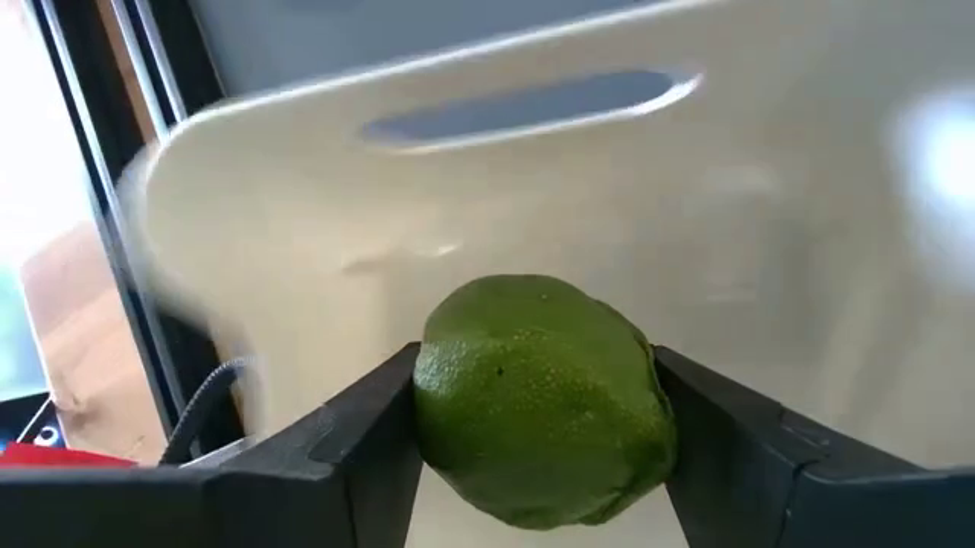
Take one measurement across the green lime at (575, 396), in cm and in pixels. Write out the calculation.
True size: about 4.1 cm
Endpoints: (417, 412), (661, 388)
Size in the image = sqrt((661 - 417)^2 + (412 - 388)^2) = 245 px
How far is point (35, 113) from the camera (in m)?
0.26
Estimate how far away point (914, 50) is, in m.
0.12
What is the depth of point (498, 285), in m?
0.09
